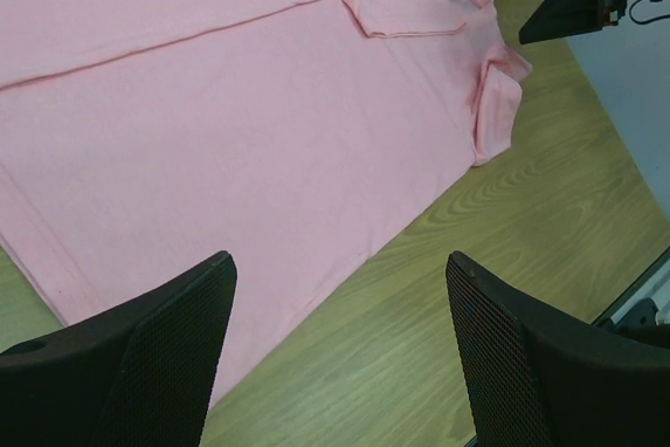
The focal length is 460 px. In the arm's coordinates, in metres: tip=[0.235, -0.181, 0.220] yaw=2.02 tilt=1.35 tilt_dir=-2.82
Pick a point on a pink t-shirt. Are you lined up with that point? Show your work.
Pink t-shirt: at (264, 93)
Going straight down, the gripper lands at: (201, 345)
Offset right in the picture ≈ 0.023 m
Offset up in the picture ≈ 0.218 m
Picture right, in the arm's axes = (cos(yaw), sin(yaw)) = (cos(2.02), sin(2.02)) = (-0.434, 0.901)
Picture up, in the arm's axes = (-sin(yaw), cos(yaw)) = (-0.901, -0.434)
Move = offset right × picture right + offset up × picture up = 0.023 × (-0.434, 0.901) + 0.218 × (-0.901, -0.434) = (-0.206, -0.074) m
Target = tip + move = (0.235, -0.181) + (-0.206, -0.074) = (0.029, -0.255) m
Distance to move = √((-0.206)² + (-0.074)²) = 0.219 m
Lined up (within 0.02 m)? 0.219 ≥ 0.02, so no
